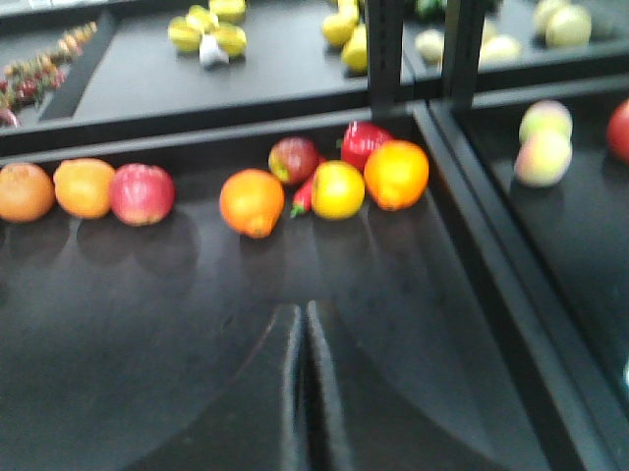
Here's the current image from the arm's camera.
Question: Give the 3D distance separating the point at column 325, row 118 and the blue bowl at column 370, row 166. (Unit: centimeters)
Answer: I'd need a view that shows the blue bowl, and this one doesn't.

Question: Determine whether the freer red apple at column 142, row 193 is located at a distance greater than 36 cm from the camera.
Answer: yes

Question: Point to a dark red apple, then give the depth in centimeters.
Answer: column 293, row 160, 75.0 cm

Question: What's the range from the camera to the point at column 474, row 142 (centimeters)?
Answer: approx. 78.1 cm

